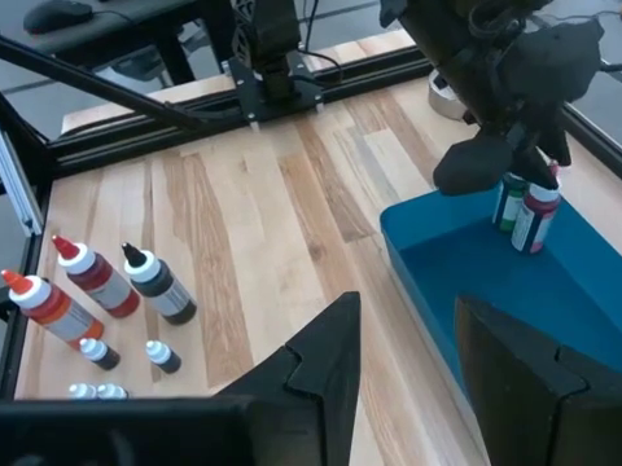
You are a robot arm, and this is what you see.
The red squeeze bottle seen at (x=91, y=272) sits 16 in from the gripper's fingertips.
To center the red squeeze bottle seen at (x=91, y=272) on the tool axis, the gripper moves 11 in to the left and 5 in down.
